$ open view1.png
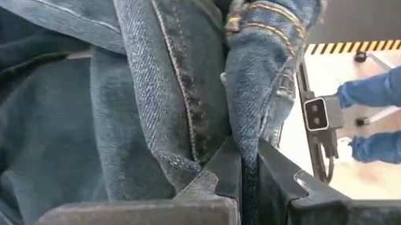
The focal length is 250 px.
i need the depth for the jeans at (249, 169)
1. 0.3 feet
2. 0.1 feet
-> 1. 0.3 feet
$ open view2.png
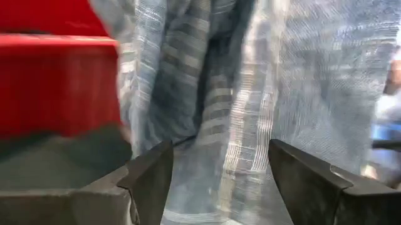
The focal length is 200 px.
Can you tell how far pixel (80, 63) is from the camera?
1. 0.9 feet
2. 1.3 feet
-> 1. 0.9 feet
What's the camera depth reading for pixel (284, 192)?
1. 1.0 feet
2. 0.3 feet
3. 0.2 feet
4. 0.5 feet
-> 2. 0.3 feet
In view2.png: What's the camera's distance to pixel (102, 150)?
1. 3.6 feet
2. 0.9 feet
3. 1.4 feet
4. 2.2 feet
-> 2. 0.9 feet
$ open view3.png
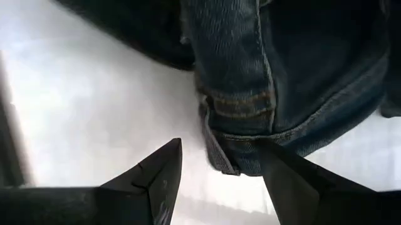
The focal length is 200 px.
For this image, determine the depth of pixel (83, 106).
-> 0.5 feet.
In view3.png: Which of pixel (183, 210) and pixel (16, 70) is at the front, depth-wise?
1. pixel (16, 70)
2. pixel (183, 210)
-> 1. pixel (16, 70)
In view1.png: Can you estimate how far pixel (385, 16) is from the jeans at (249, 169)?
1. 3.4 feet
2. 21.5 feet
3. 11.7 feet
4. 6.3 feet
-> 4. 6.3 feet
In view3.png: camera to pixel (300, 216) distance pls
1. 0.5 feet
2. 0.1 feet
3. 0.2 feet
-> 3. 0.2 feet
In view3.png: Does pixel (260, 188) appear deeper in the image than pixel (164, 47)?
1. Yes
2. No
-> 1. Yes
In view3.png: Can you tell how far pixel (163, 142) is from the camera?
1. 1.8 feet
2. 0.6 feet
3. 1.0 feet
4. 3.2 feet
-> 2. 0.6 feet
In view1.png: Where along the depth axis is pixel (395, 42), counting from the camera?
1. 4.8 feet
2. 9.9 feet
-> 1. 4.8 feet
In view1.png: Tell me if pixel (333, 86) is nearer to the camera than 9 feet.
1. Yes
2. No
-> 1. Yes
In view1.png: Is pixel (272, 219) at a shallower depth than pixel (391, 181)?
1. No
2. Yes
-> 2. Yes
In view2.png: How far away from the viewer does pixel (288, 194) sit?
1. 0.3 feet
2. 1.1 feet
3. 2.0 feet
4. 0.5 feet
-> 1. 0.3 feet
